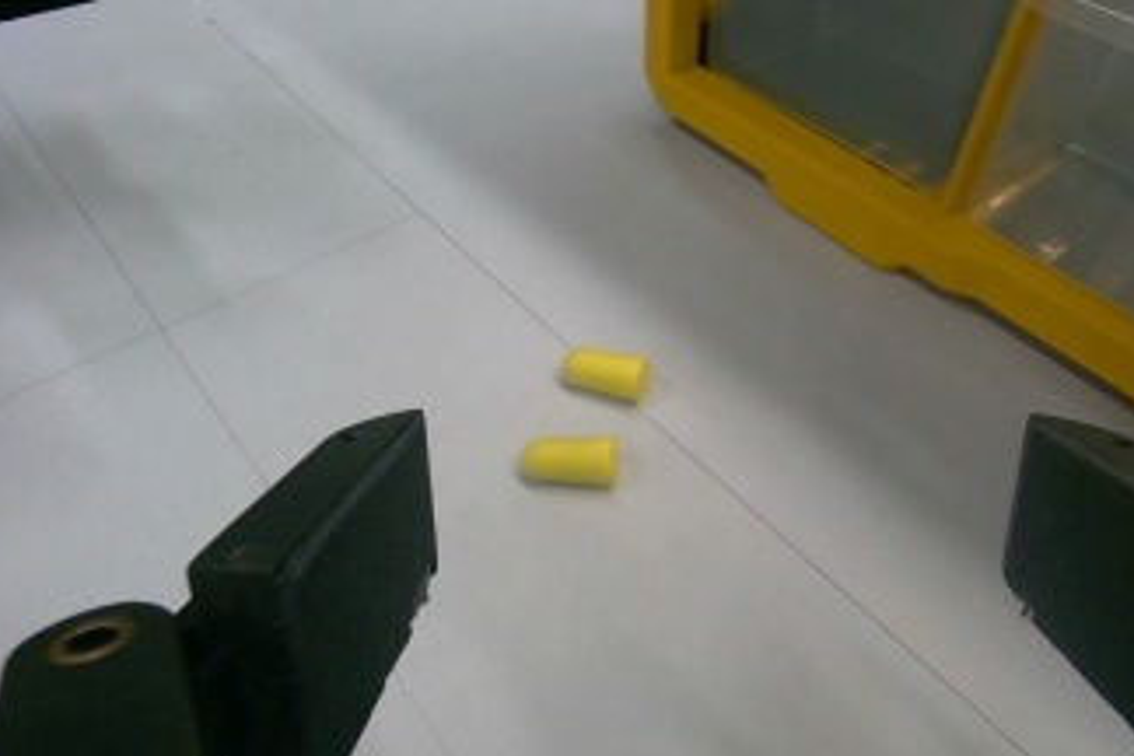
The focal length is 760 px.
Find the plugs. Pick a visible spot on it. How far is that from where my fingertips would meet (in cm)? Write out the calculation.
Where the fingertips would meet: pixel (709, 477), depth ≈ 11.2 cm
Plugs: pixel (568, 460), depth ≈ 19.5 cm
Forward = object depth - fingertip depth = 19.5 - 11.2 = 8.3 cm
Right of the fingertips ≈ -2.9 cm
Down from the fingertips ≈ 0.2 cm
Total distance = √(forward² + right² + down²) = √(8.3² + (-2.9)² + 0.2²) = 8.8 cm
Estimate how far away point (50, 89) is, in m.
0.314
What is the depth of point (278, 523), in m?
0.070
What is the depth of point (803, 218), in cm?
27.0
